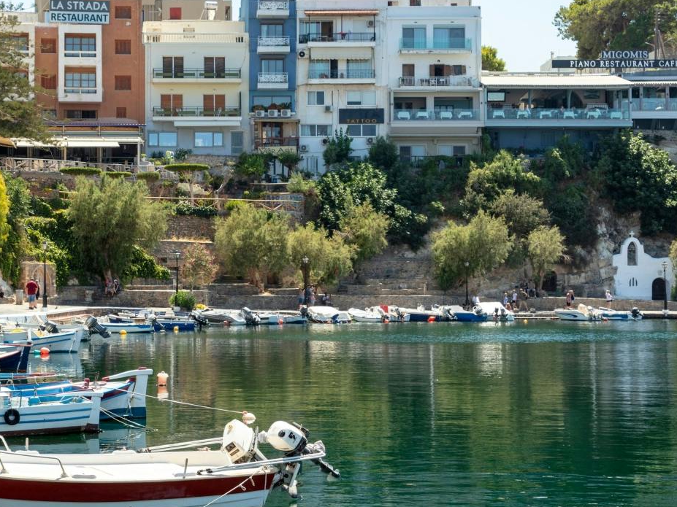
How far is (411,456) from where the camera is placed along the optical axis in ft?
87.7

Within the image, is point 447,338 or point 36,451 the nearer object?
point 36,451

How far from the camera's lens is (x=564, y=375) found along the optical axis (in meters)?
45.3

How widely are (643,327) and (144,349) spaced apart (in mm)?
32954

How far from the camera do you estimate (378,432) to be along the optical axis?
1183 inches

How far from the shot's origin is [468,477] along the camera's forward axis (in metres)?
24.4

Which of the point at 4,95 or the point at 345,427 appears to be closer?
the point at 345,427

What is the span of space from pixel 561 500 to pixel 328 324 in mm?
52223

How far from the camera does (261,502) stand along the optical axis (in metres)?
20.2

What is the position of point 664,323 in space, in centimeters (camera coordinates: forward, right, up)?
(7948, 1951, -420)

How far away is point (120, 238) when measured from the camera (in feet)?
251

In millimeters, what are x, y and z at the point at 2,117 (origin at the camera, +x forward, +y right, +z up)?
(75646, -20333, 8236)

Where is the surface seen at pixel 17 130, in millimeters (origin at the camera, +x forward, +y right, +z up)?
(76980, -19720, 7604)

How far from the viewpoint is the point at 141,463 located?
20.3 meters

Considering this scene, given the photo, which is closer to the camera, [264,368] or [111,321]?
[264,368]

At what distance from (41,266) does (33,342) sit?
107 ft

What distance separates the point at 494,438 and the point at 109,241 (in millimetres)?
50176

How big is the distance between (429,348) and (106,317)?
60.6 ft

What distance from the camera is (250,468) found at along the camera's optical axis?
65.0 feet

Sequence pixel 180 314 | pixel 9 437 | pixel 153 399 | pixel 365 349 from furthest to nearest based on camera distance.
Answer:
pixel 180 314
pixel 365 349
pixel 153 399
pixel 9 437

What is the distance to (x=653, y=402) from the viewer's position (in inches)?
1471

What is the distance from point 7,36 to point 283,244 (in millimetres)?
21273

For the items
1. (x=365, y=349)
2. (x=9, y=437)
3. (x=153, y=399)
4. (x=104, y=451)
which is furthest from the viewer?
(x=365, y=349)
